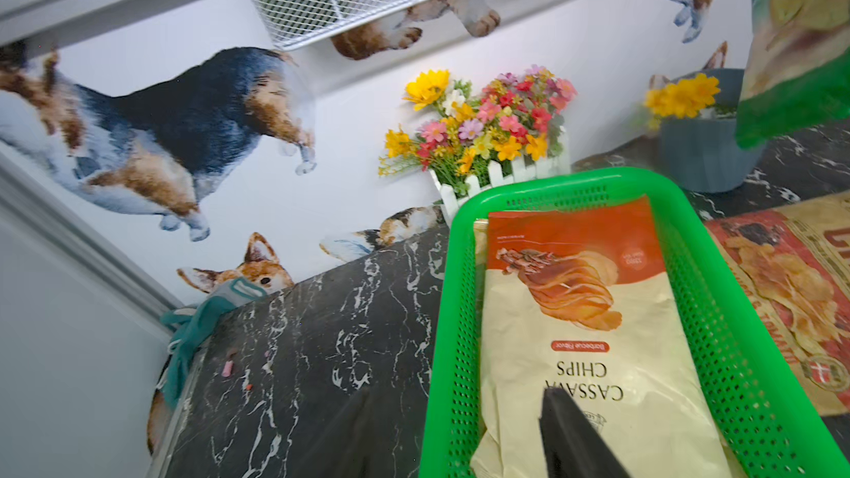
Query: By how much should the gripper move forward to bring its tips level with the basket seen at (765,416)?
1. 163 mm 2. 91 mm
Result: 2.
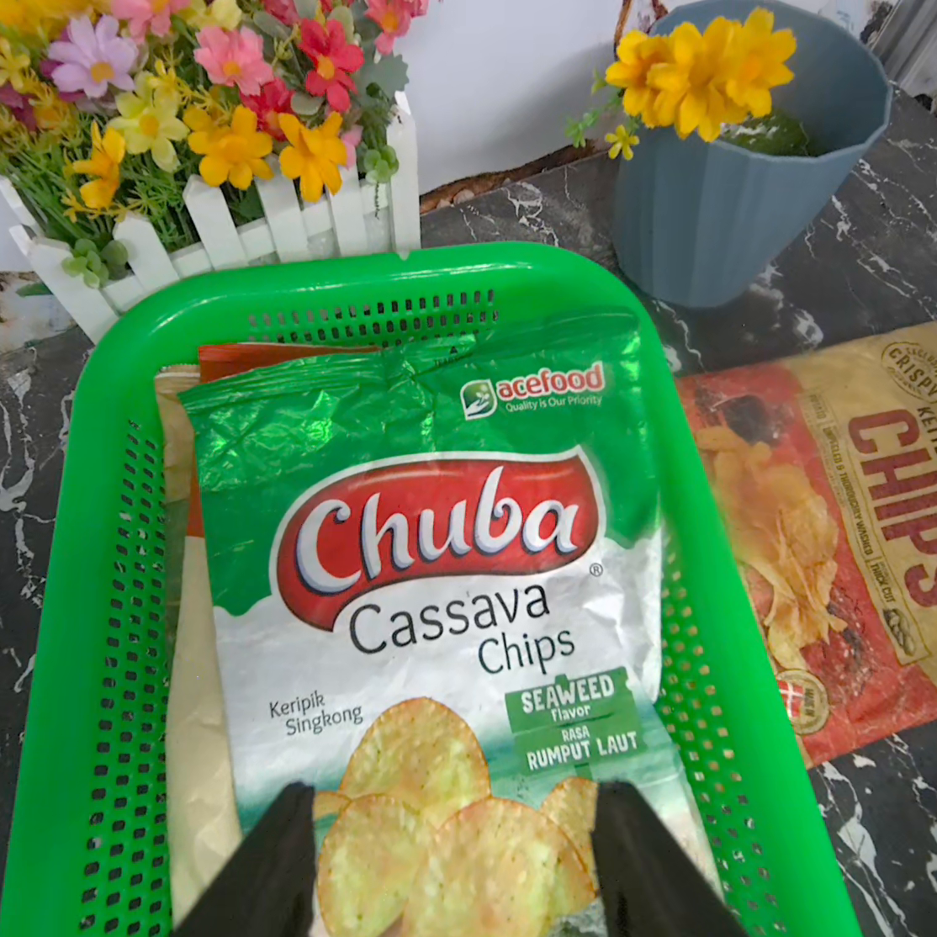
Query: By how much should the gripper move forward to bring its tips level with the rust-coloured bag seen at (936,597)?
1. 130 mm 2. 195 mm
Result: 2.
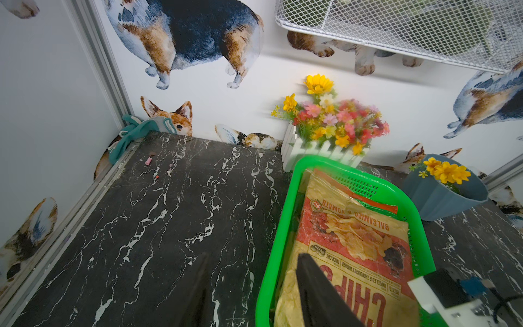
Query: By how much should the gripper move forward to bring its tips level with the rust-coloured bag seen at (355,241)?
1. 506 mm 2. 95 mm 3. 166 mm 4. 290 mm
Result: 3.
